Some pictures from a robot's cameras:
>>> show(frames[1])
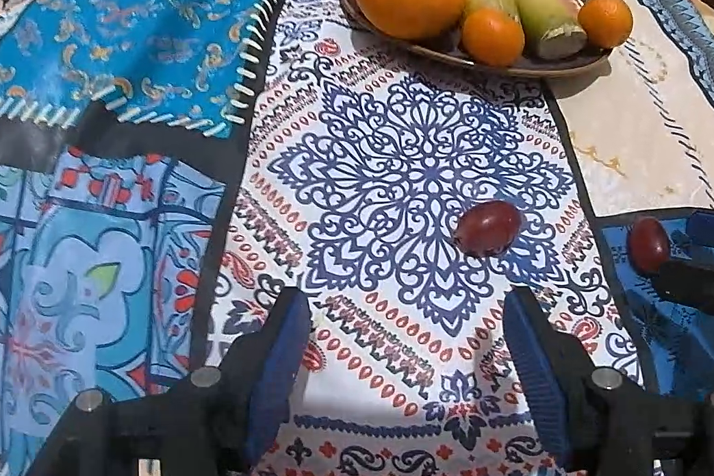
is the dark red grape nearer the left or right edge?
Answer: right
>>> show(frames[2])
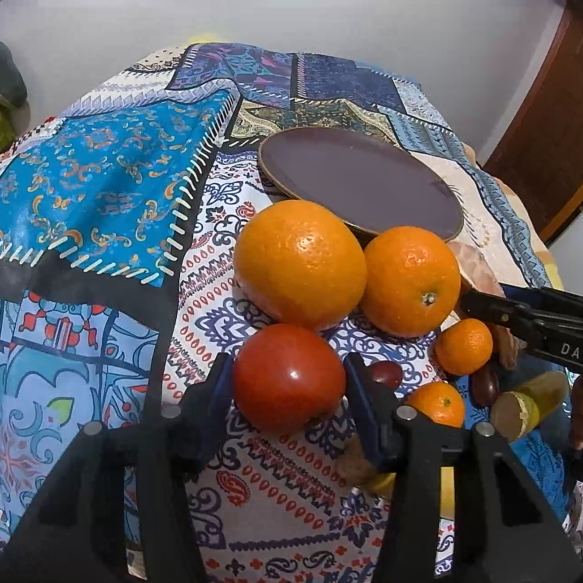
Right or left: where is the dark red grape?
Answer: right
